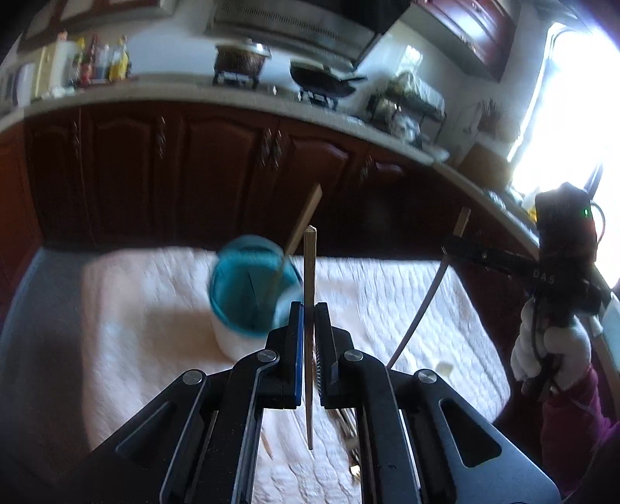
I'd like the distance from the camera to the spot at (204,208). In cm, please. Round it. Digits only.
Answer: 93
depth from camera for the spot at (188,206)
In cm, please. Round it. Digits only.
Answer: 89
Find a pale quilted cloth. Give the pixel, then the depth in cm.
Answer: (387,294), 50 centimeters
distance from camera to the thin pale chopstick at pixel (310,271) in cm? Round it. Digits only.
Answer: 12
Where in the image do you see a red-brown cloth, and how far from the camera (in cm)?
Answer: Red-brown cloth not found
